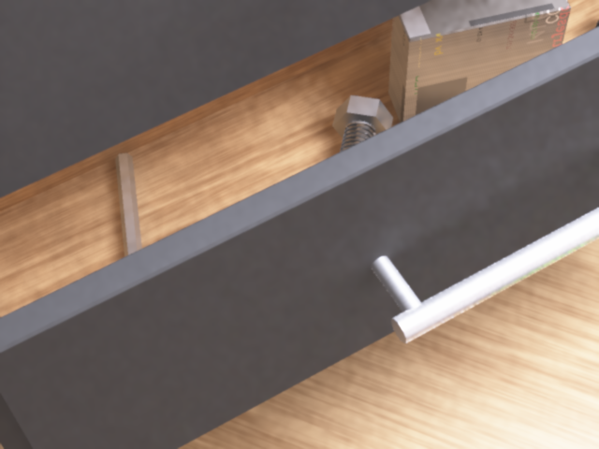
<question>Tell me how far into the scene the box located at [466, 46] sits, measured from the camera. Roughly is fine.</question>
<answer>about 0.54 meters</answer>
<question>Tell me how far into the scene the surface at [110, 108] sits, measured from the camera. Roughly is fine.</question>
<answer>about 0.37 meters</answer>
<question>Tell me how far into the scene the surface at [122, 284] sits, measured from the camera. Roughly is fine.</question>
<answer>about 0.38 meters</answer>
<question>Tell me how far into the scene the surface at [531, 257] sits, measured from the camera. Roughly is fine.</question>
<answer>about 0.46 meters</answer>
